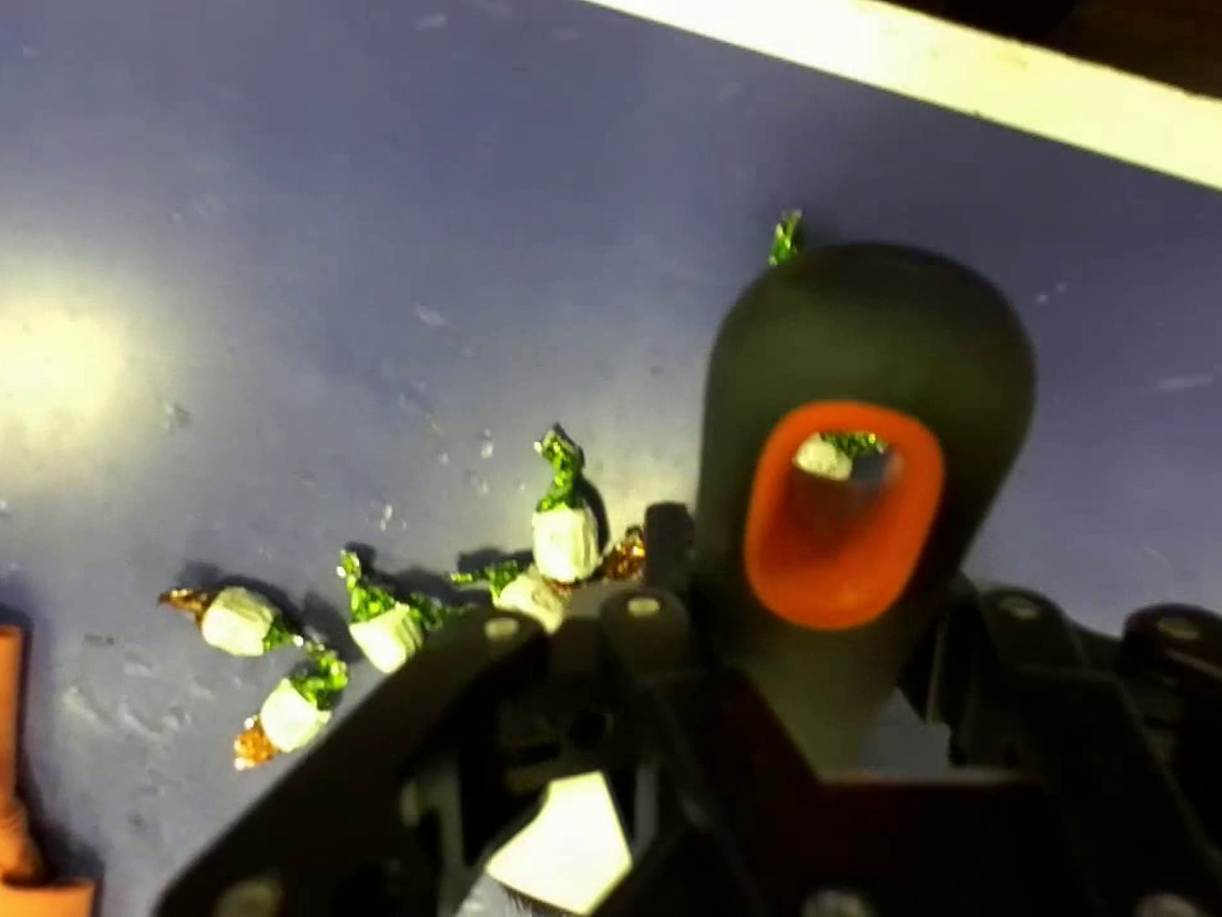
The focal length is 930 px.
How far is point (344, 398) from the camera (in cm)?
31.0
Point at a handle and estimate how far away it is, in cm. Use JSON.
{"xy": [873, 341], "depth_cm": 10.5}
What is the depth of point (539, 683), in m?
0.12
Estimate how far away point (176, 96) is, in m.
0.30
